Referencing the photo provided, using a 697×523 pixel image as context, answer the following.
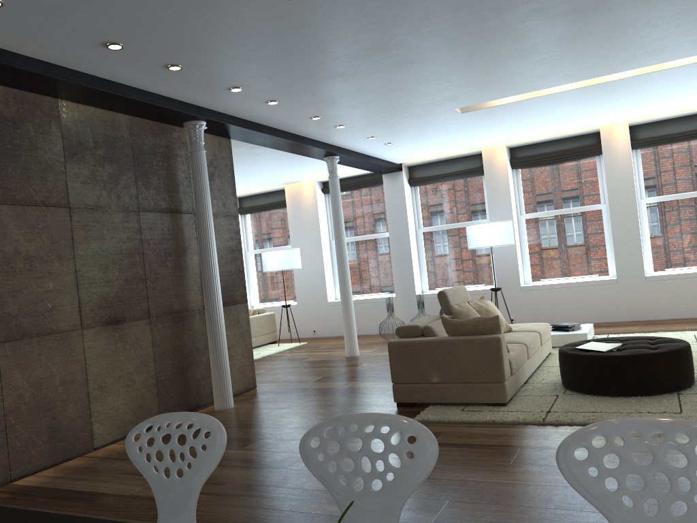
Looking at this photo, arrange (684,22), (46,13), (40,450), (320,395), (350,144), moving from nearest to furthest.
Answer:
(46,13) < (40,450) < (684,22) < (320,395) < (350,144)

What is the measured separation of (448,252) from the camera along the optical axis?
10.8 metres

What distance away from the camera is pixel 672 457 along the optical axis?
11.2 feet

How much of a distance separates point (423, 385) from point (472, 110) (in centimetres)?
368

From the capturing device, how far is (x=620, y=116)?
8566mm

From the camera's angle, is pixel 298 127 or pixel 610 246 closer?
pixel 298 127

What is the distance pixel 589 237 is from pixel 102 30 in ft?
26.4

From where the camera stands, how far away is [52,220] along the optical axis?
4.80 m

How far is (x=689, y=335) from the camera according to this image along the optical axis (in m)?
7.32

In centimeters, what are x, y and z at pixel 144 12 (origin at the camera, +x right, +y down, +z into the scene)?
(-128, -156, 379)

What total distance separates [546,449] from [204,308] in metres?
3.79

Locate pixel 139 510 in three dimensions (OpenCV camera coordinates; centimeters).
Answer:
(-121, 144, 350)

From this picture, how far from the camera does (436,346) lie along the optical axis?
511 cm

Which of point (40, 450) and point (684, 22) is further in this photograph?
point (684, 22)

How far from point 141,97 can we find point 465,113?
3.89 m

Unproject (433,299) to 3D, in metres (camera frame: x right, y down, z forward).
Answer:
(1.49, 0.67, 10.59)

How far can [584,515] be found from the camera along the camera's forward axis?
9.23 ft

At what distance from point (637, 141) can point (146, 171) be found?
732cm

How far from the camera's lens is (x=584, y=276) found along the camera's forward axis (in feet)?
31.9

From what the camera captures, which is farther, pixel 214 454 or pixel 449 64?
pixel 449 64

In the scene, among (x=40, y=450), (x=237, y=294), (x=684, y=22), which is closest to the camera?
(x=40, y=450)

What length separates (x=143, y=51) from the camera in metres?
4.40

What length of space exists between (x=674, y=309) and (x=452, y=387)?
5.54m
